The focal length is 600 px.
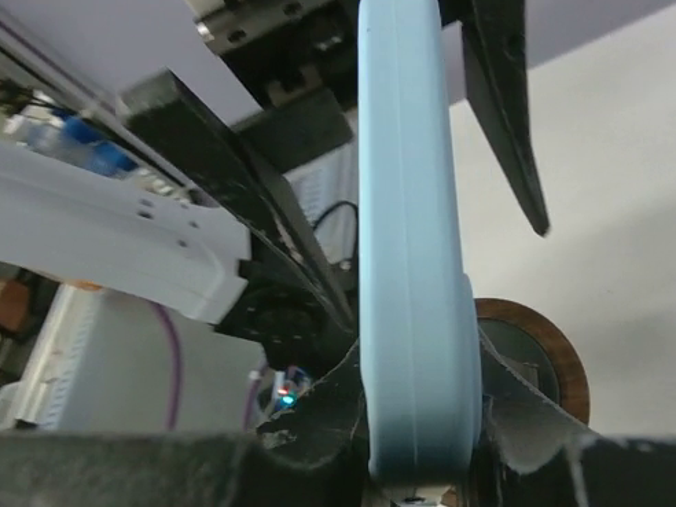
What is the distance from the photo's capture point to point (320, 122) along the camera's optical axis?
0.25 m

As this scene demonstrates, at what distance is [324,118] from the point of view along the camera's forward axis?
24.6 centimetres

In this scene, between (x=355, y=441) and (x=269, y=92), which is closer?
(x=355, y=441)

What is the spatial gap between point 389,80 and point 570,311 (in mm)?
362

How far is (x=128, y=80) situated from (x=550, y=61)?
0.46 meters

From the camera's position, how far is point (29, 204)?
1.116ft

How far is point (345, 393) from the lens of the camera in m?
0.09

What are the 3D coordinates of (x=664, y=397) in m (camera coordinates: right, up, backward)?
(0.196, -0.087, -0.330)

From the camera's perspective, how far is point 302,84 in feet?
0.76

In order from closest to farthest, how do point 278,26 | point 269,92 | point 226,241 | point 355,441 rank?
point 355,441 → point 278,26 → point 269,92 → point 226,241

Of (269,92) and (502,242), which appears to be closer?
(269,92)

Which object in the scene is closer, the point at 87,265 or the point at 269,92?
the point at 269,92

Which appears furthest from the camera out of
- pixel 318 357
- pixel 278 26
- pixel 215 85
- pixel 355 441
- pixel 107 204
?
pixel 215 85

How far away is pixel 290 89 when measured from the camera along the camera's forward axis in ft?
0.76

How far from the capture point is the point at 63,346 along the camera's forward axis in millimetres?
832

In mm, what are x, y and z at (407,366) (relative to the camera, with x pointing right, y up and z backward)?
(8, -13, -66)

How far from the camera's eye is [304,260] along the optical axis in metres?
0.24

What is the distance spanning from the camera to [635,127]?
444 mm

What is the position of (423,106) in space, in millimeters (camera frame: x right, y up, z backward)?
(12, 20, -78)

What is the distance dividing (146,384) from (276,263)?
347 mm

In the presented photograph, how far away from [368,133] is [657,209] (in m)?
0.39

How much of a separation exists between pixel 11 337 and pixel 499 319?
9.989 ft

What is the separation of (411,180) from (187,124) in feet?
0.46
